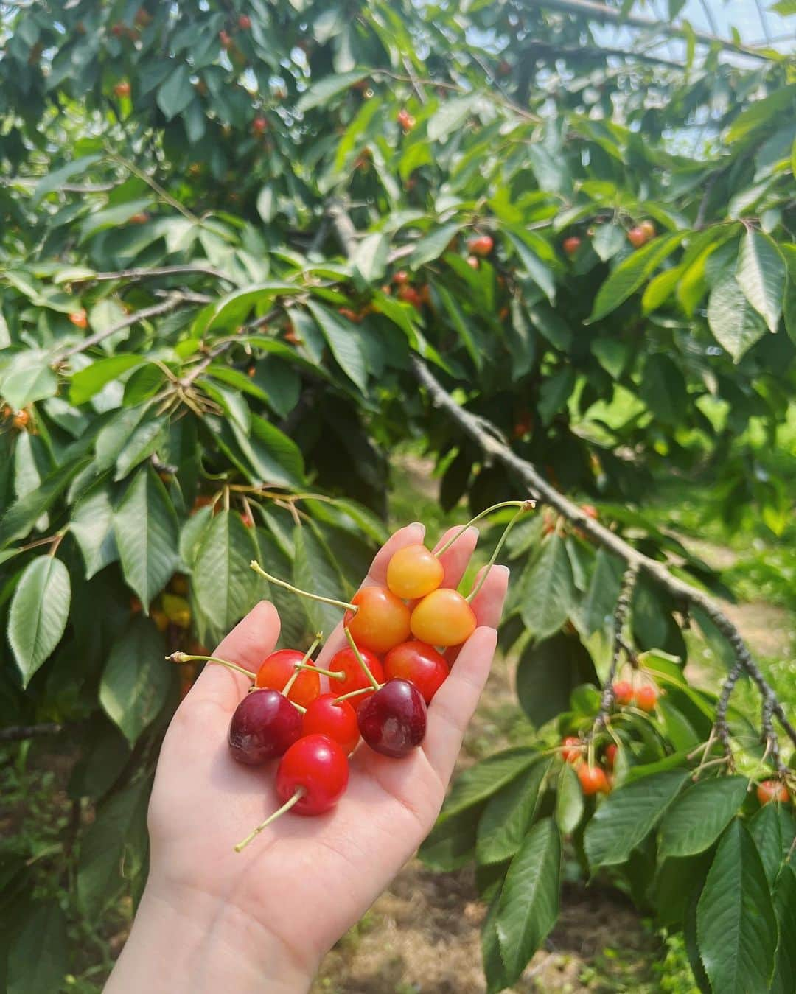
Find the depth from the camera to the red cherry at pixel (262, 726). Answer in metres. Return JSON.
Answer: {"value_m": 0.272}
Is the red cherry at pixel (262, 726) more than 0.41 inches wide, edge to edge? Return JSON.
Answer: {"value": true}
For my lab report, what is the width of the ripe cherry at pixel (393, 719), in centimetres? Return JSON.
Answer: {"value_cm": 2.2}
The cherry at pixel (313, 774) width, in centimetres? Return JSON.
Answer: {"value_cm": 2.3}
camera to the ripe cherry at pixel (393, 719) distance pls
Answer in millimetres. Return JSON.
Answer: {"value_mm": 271}
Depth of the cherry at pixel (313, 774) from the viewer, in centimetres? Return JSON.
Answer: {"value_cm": 26.3}
